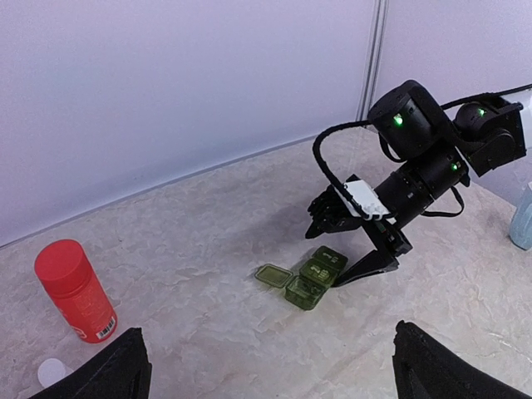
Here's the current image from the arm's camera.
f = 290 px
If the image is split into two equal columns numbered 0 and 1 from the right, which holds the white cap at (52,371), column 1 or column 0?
column 1
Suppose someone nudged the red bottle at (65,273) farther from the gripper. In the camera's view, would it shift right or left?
left
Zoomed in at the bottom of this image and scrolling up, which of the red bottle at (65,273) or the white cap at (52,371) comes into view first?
the white cap
